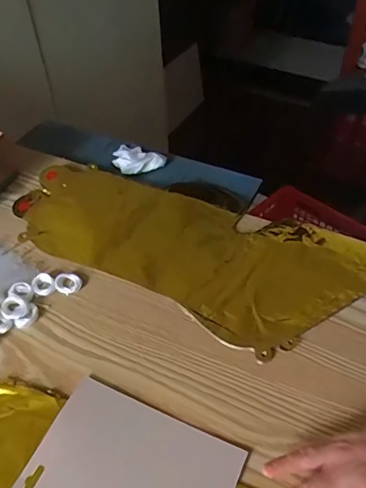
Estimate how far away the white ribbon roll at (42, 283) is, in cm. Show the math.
Edge pixels: (30, 284), (54, 284)
Physical span ≈ 2.7 cm
Span in pixels = 54 − 30 = 24 px
Focal length ≈ 450 px
Depth = focal length × physical span / span in pixels = 450 × 2.7 / 24 = 50.6 cm
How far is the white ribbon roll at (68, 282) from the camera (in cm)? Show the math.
Edge pixels: (54, 284), (82, 284)
Physical span ≈ 3.1 cm
Span in pixels = 82 − 54 = 28 px
Depth = focal length × physical span / span in pixels = 450 × 3.1 / 28 = 49.8 cm
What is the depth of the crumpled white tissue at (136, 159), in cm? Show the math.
Edge pixels: (112, 154), (166, 161)
Physical span ≈ 8.1 cm
Span in pixels = √((166 − 112)² + (161 − 154)²) = 54 px
Depth = focal length × physical span / span in pixels = 450 × 8.1 / 54 = 67.5 cm
